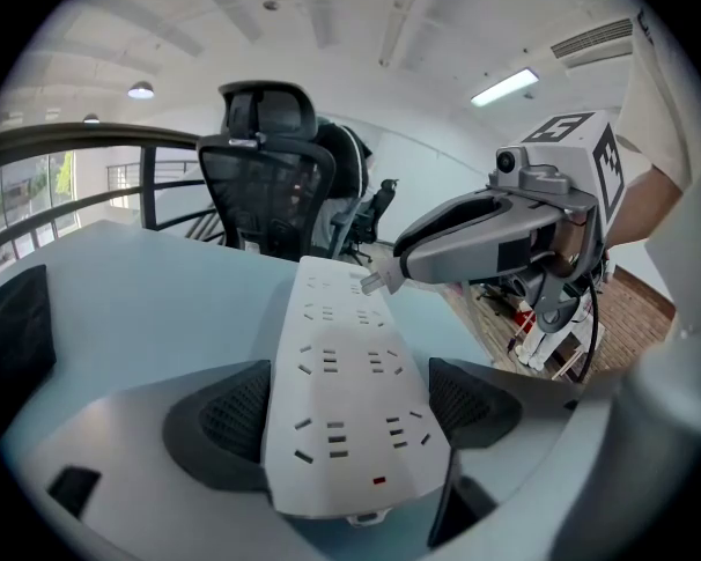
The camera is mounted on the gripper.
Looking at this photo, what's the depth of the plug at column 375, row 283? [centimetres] Approx. 12.2 centimetres.
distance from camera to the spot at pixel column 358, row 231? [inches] Approx. 84.0 inches.
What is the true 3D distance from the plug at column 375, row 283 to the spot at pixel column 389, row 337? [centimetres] Approx. 4.2 centimetres.
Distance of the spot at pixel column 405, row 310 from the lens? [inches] Approx. 8.7 inches.
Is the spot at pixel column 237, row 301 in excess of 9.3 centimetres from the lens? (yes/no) Yes.
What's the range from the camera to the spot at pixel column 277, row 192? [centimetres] Approx. 51.0 centimetres.
